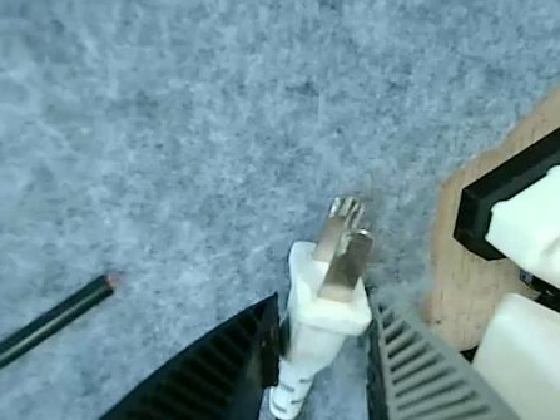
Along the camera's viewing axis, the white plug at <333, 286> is 11 centimetres out.
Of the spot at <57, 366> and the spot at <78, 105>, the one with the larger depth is the spot at <57, 366>.
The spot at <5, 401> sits 12 centimetres from the camera.
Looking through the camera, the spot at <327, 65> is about 10 centimetres away.
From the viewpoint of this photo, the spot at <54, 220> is 10 centimetres away.
